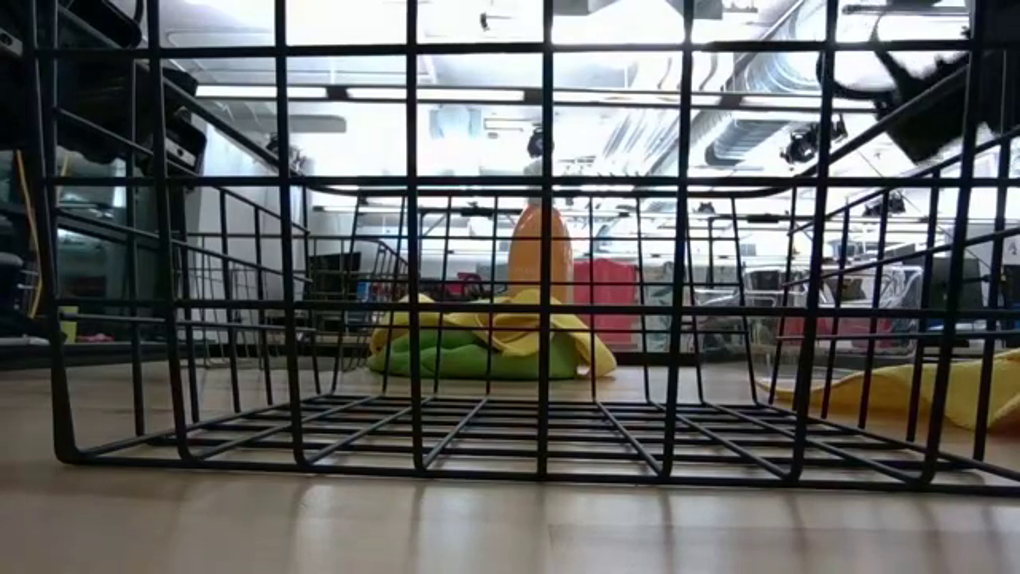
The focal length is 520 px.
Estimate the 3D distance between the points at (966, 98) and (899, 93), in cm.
3.4
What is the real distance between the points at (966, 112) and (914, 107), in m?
0.035
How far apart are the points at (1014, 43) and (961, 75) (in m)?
0.078
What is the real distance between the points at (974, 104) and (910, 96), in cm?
4.1
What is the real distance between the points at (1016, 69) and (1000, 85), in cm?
1.2
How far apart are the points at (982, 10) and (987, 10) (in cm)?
0.4
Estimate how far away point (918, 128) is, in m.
0.321
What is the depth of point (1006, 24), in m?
0.242
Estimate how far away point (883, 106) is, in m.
0.330
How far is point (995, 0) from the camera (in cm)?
30.5
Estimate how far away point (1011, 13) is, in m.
0.241
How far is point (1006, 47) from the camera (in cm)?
24.0
